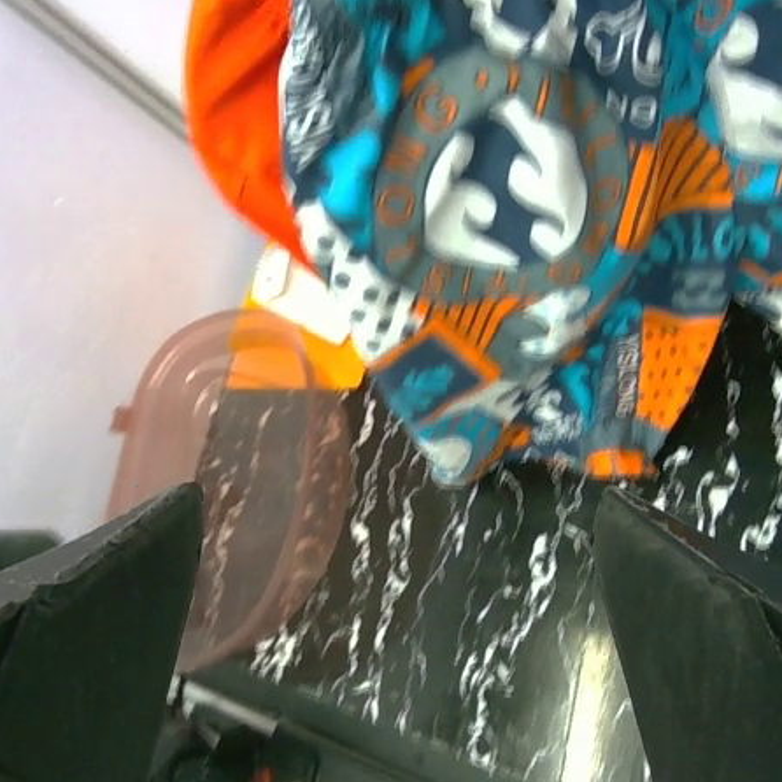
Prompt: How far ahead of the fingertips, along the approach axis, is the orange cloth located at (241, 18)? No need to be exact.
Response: roughly 12 in

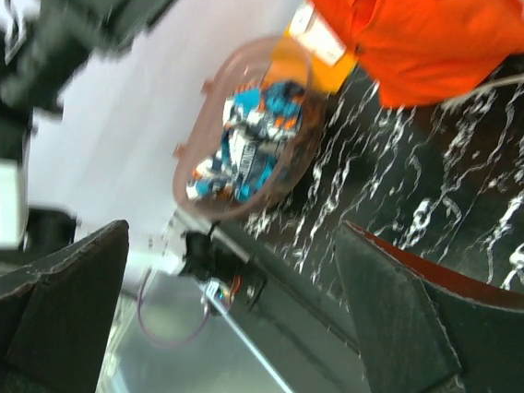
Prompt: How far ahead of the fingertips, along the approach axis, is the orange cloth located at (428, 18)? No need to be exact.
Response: roughly 10 in

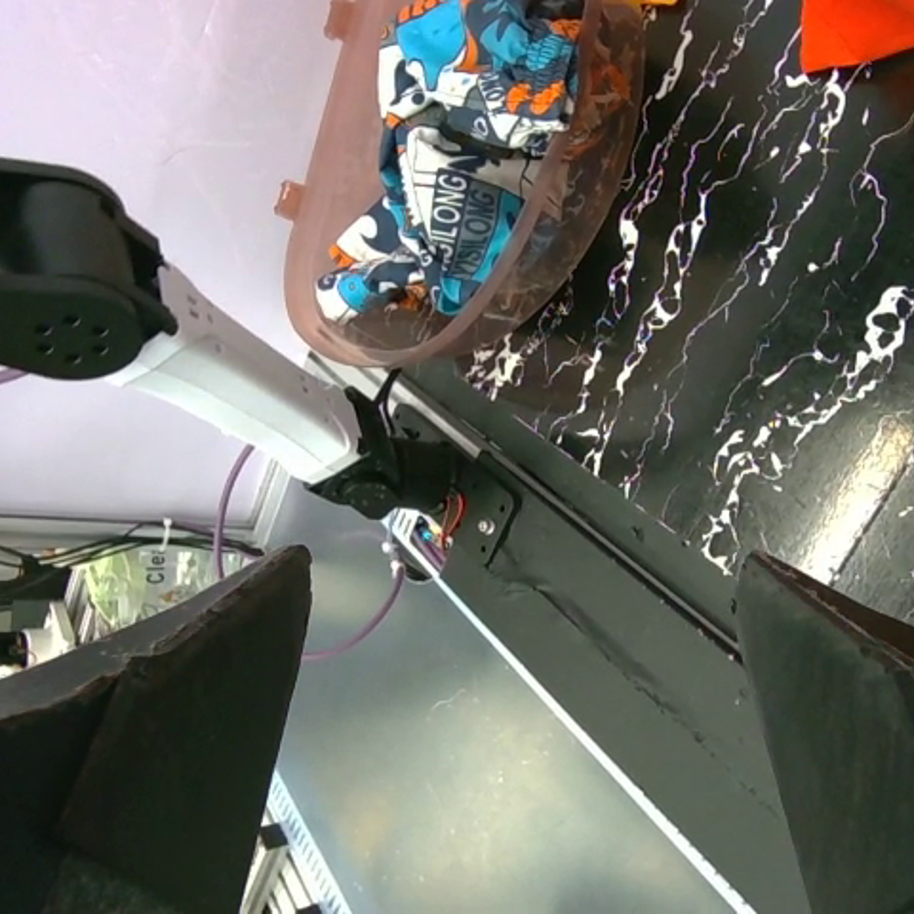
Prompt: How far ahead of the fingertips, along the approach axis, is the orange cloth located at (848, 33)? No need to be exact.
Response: roughly 16 in

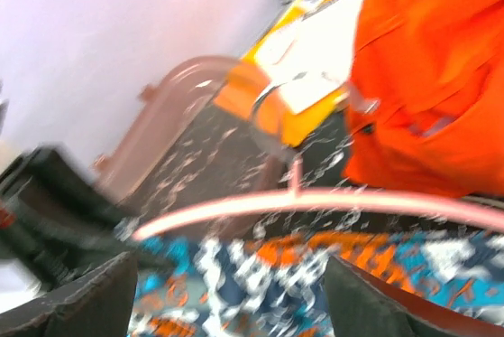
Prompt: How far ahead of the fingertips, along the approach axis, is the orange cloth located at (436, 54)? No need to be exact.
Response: roughly 6 in

